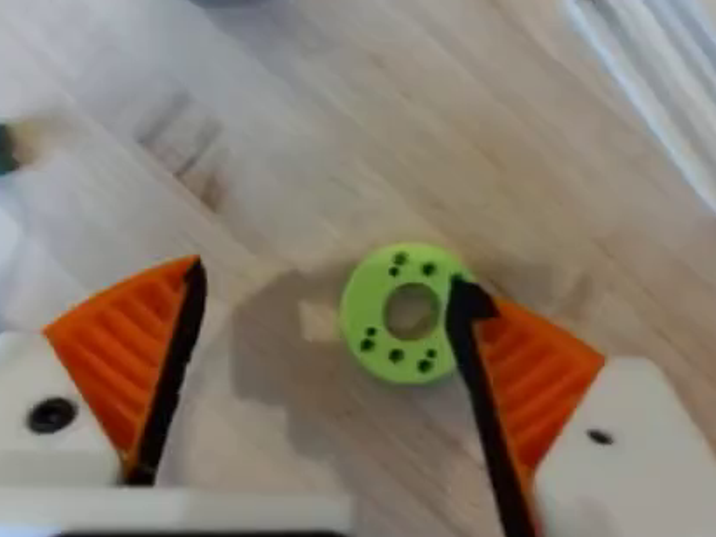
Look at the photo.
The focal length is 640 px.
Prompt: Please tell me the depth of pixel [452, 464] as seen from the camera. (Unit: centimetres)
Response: It's roughly 41.5 cm from the lens.

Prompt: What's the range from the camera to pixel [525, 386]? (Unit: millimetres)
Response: That's 176 mm.

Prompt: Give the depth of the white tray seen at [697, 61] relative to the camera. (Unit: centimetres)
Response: That's 40.0 cm.

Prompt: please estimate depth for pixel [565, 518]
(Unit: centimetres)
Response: Its depth is about 13.7 cm.

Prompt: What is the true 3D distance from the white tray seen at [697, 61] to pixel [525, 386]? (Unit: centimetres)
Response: About 32.0 cm, straight-line.

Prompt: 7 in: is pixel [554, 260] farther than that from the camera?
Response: yes

